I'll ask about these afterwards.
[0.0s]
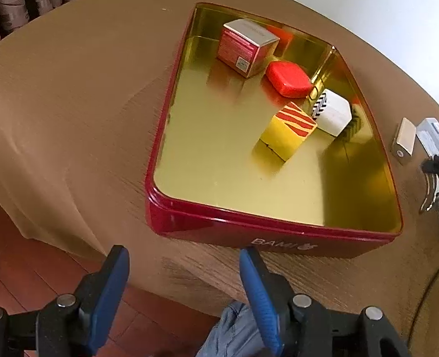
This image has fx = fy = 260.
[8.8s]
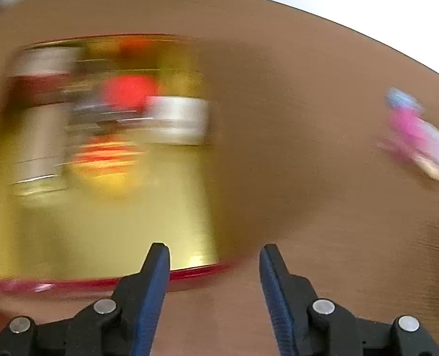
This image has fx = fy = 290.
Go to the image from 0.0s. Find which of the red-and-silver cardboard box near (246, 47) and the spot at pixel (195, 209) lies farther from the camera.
The red-and-silver cardboard box near (246, 47).
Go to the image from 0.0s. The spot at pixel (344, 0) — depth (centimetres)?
Approx. 41.8 centimetres.
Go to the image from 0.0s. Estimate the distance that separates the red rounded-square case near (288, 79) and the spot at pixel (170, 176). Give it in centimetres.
Approx. 16.0 centimetres.
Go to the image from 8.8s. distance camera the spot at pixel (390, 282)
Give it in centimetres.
Approx. 21.9 centimetres.
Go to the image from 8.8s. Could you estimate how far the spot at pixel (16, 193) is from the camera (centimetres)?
Approx. 19.9 centimetres.
